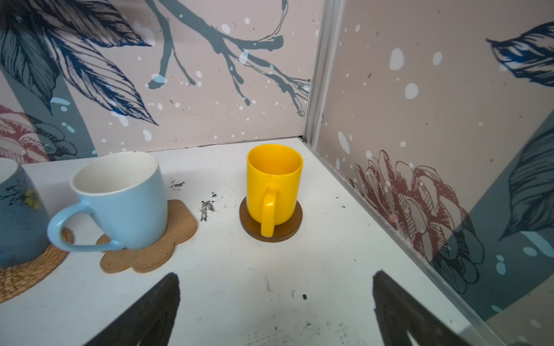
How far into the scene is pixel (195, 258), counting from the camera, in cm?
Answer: 26.9 centimeters.
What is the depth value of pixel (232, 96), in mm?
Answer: 520 millimeters.
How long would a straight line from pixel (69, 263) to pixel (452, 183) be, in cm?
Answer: 53.5 centimeters.
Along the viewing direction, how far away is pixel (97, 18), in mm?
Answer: 366 millimeters.
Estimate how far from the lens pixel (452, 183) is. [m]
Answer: 0.286 meters.
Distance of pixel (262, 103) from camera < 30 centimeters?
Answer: No.
